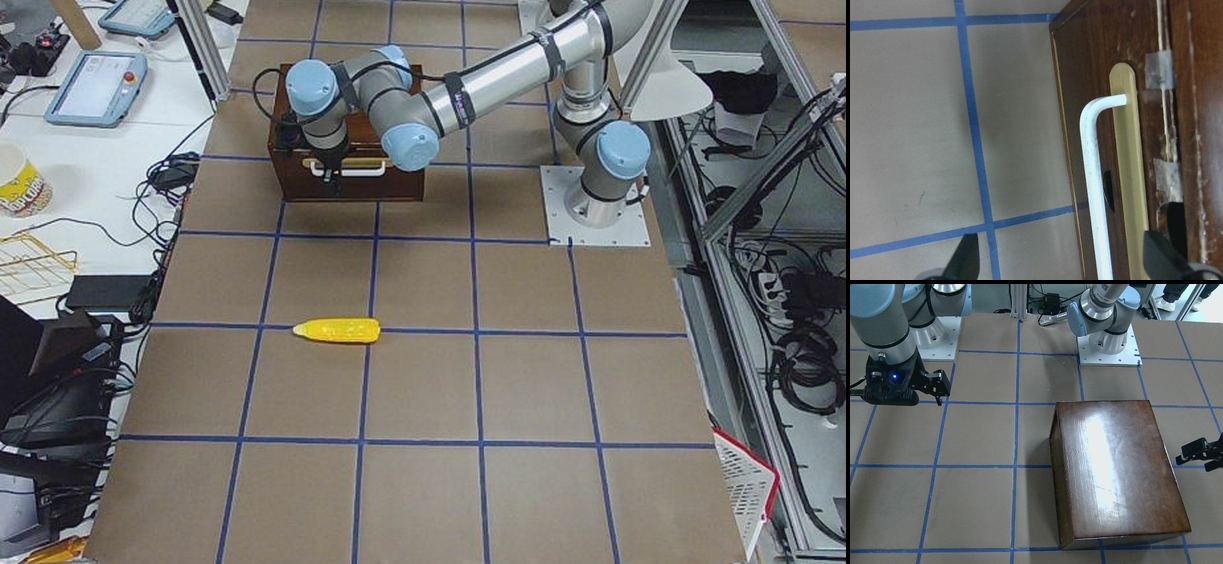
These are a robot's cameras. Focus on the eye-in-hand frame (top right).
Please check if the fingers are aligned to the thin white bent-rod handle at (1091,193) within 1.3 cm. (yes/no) No
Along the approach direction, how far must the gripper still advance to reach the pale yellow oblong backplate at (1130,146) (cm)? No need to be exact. 3 cm
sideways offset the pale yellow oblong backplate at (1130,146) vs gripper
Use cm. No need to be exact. 5 cm to the right
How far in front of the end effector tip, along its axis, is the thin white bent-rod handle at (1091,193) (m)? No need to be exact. 0.03 m
